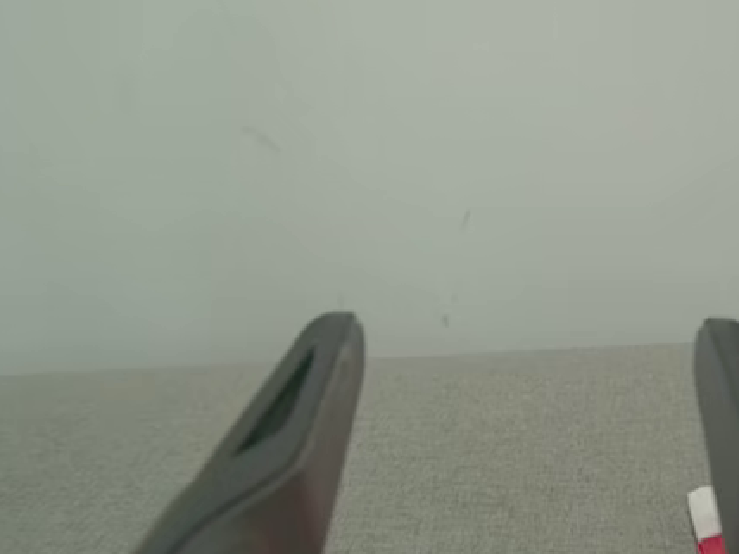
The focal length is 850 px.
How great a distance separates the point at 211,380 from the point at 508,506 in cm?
22.8

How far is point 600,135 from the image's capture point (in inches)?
25.12

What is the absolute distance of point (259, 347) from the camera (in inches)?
30.93

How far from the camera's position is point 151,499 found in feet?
1.29

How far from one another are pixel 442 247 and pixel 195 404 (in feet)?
0.94

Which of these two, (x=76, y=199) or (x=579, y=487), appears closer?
(x=579, y=487)

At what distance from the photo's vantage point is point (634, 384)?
399 mm

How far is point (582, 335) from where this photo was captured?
2.326 ft

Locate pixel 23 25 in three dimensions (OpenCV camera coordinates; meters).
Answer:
(-0.270, -0.200, 0.719)

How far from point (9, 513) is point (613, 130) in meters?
0.46

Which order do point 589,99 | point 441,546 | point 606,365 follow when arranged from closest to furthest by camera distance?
point 441,546 → point 606,365 → point 589,99

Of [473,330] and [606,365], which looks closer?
[606,365]

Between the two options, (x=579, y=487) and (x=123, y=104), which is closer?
(x=579, y=487)

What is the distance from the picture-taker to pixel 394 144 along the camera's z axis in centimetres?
68.2

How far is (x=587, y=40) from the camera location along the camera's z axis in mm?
612

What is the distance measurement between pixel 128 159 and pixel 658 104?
433mm

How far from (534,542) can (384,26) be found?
0.45 m

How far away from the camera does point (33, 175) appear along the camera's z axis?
2.531 feet

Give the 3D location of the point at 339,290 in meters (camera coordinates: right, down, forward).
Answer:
(-0.024, 0.012, 0.745)

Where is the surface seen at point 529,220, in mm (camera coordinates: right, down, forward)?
(128, -45, 679)

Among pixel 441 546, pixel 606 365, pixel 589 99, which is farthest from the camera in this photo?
pixel 589 99

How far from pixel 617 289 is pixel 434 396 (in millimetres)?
315

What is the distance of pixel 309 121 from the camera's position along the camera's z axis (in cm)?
69.2
